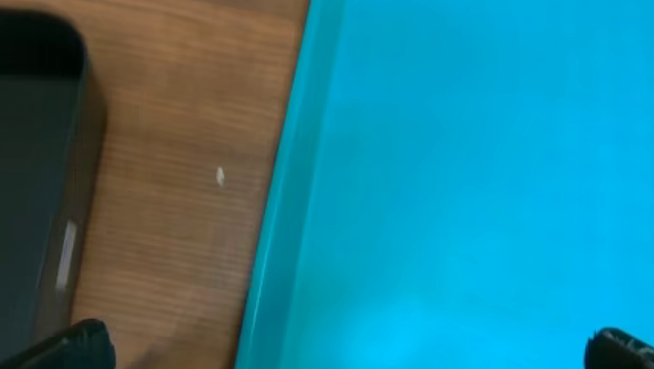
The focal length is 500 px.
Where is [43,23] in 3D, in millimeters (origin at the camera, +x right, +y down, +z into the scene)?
(-110, -63, 197)

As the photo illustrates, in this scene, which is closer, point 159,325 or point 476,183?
point 159,325

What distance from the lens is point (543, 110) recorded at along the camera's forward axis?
235 mm

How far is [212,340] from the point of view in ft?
0.655

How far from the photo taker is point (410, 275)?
0.683 feet

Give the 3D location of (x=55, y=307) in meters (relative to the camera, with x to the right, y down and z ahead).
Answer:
(-0.101, 0.046, 0.190)

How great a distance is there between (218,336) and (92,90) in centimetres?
11.0

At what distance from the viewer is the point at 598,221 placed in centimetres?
21.9

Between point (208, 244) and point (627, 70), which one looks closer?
point (208, 244)

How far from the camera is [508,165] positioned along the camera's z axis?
22.5cm

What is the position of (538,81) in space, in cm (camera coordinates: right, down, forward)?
(10.6, -5.1, 24.0)

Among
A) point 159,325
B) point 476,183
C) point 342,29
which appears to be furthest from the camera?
point 342,29

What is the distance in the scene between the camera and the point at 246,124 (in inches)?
9.02

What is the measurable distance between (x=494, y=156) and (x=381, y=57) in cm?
7.2

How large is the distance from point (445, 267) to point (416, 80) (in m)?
0.091

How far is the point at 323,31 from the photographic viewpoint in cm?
23.6

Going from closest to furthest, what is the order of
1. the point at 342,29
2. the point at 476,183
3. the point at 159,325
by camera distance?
the point at 159,325 → the point at 476,183 → the point at 342,29

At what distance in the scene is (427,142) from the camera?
0.227 m

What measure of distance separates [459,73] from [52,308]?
201 millimetres

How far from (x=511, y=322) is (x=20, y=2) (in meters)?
0.271

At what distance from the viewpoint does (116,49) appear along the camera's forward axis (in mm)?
238

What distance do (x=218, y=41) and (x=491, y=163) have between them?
0.468 ft

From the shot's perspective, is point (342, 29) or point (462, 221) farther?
point (342, 29)
